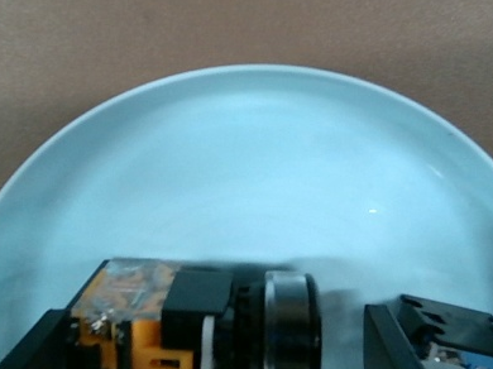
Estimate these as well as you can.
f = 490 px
wrist-cam gripper alignment to the pale blue plate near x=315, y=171 = Right: 1.2 in, up: 2.0 in
